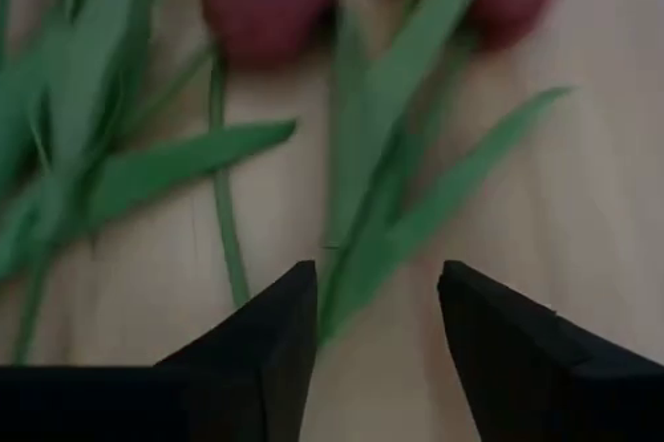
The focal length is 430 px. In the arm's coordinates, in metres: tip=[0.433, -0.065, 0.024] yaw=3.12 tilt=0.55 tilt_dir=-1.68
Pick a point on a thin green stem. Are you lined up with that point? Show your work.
Thin green stem: pixel (234, 258)
Where the gripper would land: (373, 279)
Gap right in the image ≈ -0.043 m
Gap up in the image ≈ 0.007 m
Image right, in the arm's axes = (cos(yaw), sin(yaw)) = (cos(3.12), sin(3.12)) = (-1.000, 0.022)
Image up, in the arm's axes = (-sin(yaw), cos(yaw)) = (-0.022, -1.000)
Move = gap right × image right + gap up × image up = -0.043 × (-1.000, 0.022) + 0.007 × (-0.022, -1.000) = (0.043, -0.008) m
Target = tip + move = (0.433, -0.065) + (0.043, -0.008) = (0.476, -0.073) m
Length of the move = √(0.043² + (-0.008)²) = 0.044 m
Lined up (within 0.02 m)? 0.044 ≥ 0.02, so no
